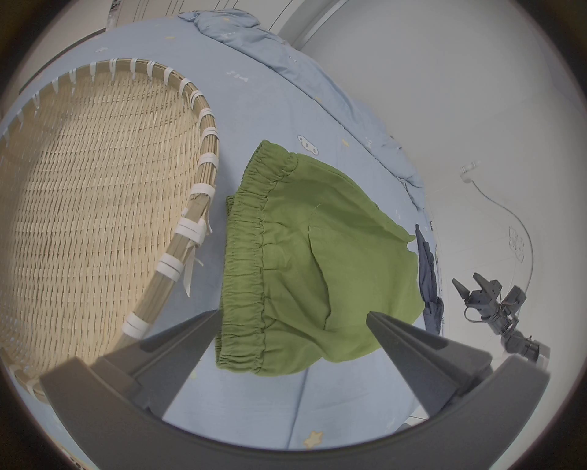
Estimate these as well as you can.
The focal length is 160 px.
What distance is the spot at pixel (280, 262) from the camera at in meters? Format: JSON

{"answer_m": 0.139}

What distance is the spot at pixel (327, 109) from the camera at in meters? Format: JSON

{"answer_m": 0.426}

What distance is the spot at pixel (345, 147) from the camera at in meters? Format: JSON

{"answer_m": 0.394}

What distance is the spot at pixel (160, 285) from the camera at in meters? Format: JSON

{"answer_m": 0.054}

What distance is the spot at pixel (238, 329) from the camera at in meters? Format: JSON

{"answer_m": 0.098}

